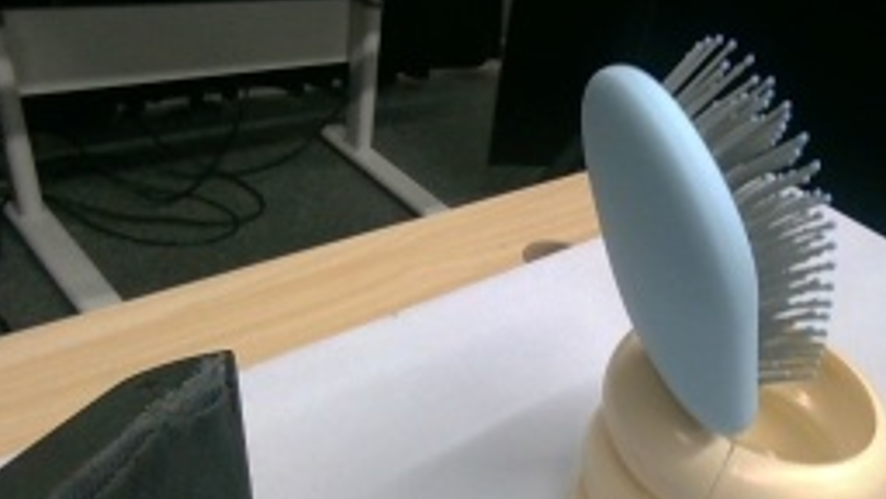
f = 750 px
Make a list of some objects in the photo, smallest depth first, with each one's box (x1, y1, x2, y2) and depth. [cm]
light blue hairbrush: [581, 38, 834, 433], 15.2 cm
black cable: [48, 100, 266, 246], 147.6 cm

